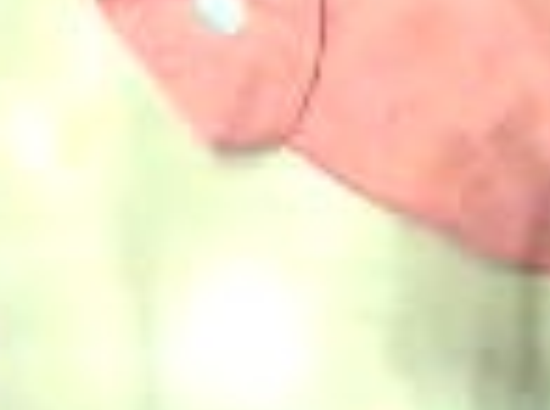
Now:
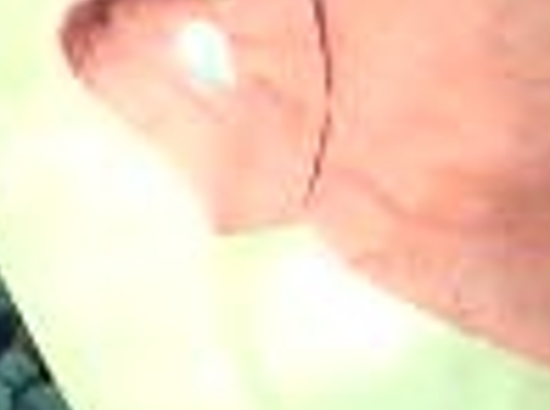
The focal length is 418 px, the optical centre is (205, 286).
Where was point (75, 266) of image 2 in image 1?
[0, 242]
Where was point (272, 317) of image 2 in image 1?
[155, 332]
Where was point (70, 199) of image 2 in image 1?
[16, 182]
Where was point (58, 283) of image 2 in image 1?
out of view
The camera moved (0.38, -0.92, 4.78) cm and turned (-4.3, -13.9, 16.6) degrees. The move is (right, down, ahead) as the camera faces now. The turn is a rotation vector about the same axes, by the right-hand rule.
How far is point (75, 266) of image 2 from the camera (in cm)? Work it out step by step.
In image 1: (0, 242)
Lens distortion: too large to triangulate
Depth by eye ~ 32.3 cm
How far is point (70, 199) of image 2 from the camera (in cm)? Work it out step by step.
In image 1: (16, 182)
Lens distortion: too large to triangulate
Depth by eye ~ 30.2 cm
